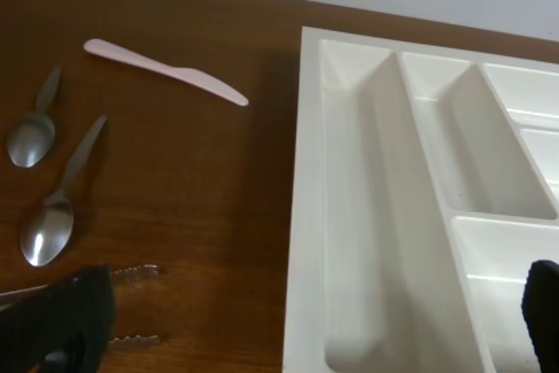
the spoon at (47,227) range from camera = 0.254 m.
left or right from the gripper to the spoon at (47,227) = Left.
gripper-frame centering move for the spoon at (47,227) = Left by 0.161 m and down by 0.089 m.
